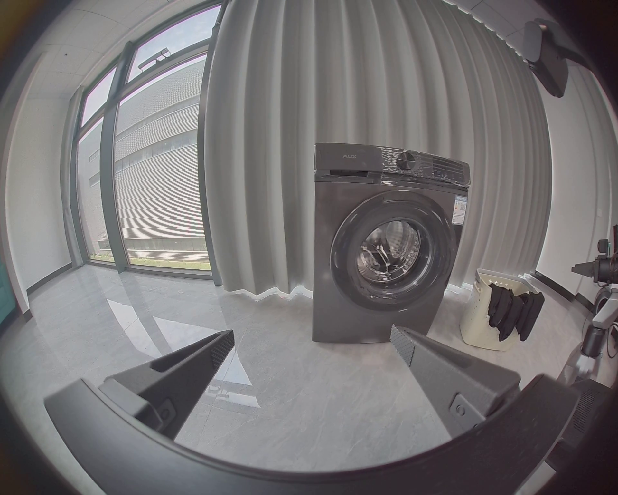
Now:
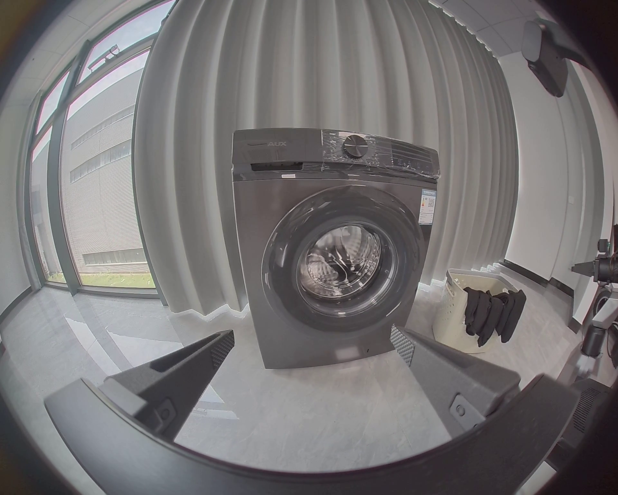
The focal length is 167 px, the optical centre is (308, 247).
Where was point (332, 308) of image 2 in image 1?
[380, 290]
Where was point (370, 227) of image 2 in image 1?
[413, 223]
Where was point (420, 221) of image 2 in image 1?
[453, 222]
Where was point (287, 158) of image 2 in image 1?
[356, 167]
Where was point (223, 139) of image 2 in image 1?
[286, 144]
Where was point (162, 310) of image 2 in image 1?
[214, 289]
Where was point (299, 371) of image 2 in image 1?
[341, 346]
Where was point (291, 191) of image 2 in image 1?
[356, 192]
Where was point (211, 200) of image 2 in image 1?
[274, 195]
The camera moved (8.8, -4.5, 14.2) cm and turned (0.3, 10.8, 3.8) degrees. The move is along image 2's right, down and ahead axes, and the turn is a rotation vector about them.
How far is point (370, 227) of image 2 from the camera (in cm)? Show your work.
Same point in image 1: (413, 223)
Lens distortion: too large to triangulate
Depth by eye ≈ 43.5 cm
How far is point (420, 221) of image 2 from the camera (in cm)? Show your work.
Same point in image 1: (453, 222)
Lens distortion: too large to triangulate
Depth by eye ≈ 45.4 cm
